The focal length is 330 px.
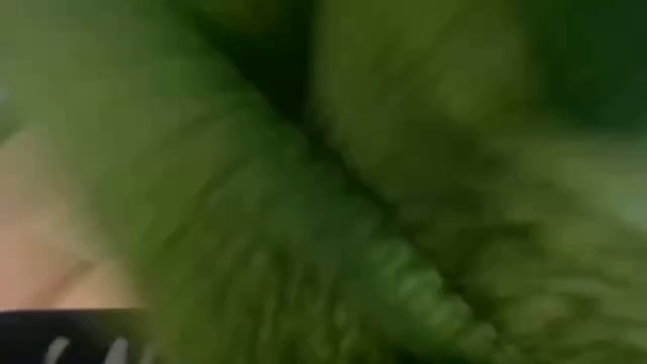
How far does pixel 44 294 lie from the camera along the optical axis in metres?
0.17

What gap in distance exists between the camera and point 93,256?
183mm

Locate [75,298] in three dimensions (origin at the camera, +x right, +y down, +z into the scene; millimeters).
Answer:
(-135, 62, 173)

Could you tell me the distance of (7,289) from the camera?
0.17 m

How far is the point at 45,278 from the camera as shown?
173 mm

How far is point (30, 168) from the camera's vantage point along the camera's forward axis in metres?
0.19

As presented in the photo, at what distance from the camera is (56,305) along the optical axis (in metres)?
0.17

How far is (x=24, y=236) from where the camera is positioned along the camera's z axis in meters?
0.18

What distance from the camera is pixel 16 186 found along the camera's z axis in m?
0.18

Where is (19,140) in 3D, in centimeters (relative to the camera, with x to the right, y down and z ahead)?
(-18.4, -2.6, 19.4)

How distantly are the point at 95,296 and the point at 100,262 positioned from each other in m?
0.02

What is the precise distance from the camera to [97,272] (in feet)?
0.59

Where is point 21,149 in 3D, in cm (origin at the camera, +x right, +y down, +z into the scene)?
(-18.1, -2.0, 19.3)
